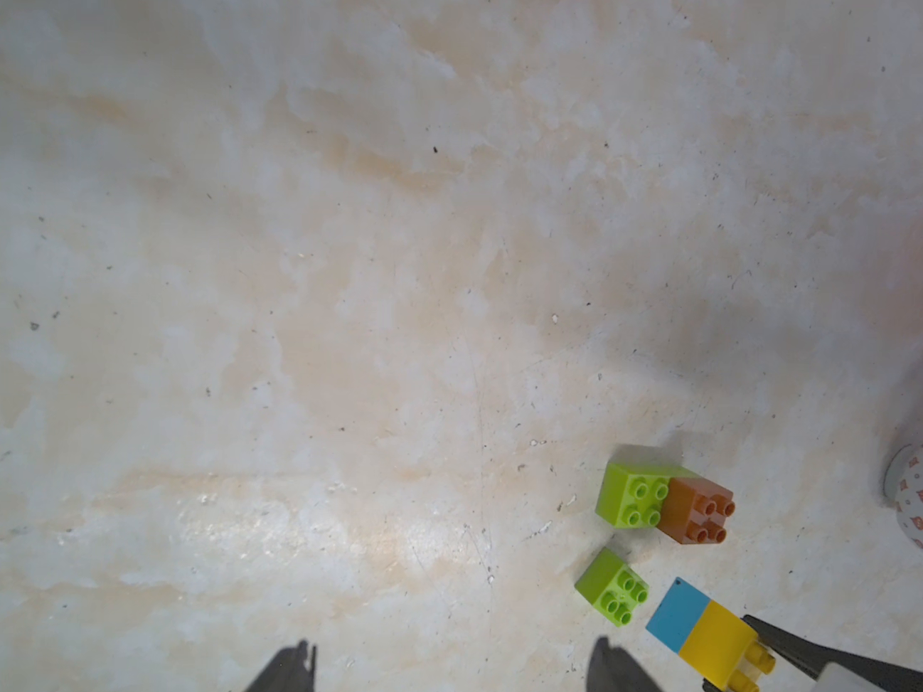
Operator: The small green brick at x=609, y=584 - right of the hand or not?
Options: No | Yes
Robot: Yes
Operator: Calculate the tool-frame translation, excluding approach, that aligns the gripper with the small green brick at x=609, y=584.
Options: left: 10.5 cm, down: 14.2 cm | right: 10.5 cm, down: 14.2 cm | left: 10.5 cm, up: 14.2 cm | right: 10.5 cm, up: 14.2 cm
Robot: right: 10.5 cm, down: 14.2 cm
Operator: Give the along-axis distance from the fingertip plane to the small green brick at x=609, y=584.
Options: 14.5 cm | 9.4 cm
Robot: 14.5 cm
